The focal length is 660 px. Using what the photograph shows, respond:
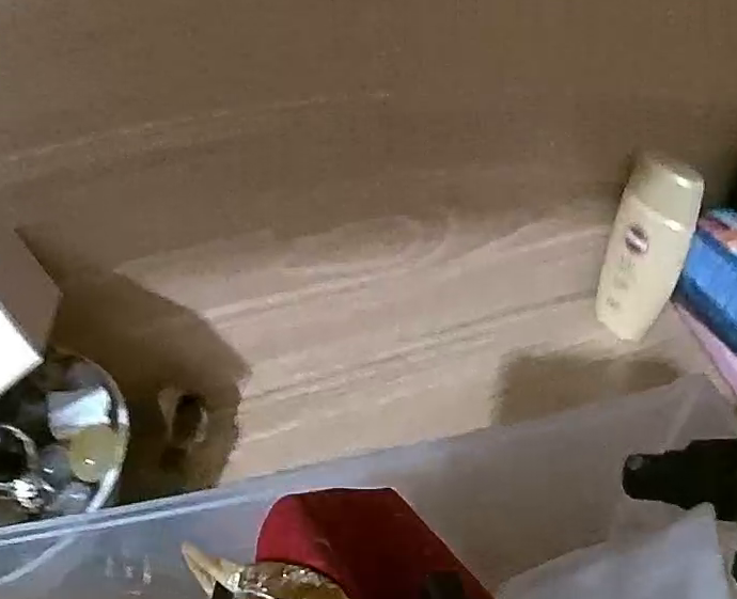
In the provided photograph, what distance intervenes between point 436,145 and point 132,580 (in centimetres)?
21.3

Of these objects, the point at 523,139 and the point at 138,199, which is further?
the point at 523,139

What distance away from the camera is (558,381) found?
1.049 ft

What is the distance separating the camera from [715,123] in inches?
13.43

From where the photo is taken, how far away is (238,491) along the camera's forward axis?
0.165m

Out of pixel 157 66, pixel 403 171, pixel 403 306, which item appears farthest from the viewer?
pixel 403 306

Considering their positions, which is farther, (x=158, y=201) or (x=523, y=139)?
(x=523, y=139)

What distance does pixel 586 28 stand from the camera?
0.274 metres

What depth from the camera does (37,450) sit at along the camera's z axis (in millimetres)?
189

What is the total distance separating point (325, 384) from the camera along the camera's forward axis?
1.007 feet

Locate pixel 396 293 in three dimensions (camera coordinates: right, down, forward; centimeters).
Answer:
(1.4, -0.3, 31.7)

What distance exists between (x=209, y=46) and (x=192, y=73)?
11 millimetres

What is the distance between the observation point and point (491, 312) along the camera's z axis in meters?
0.351

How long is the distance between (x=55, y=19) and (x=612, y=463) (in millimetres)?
244

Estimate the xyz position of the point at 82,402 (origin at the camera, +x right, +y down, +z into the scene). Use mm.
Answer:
(-97, 32, 207)

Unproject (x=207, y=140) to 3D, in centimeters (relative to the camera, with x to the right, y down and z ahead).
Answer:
(-5.8, -6.1, 23.5)

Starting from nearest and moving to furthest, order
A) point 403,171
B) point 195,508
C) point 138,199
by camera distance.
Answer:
point 195,508 → point 138,199 → point 403,171

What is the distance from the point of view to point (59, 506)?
0.181 m

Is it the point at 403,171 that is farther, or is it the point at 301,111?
the point at 403,171

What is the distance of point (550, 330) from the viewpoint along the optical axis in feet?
1.149

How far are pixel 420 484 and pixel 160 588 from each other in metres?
0.105

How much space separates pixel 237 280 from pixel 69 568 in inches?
5.54

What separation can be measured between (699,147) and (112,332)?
329 millimetres
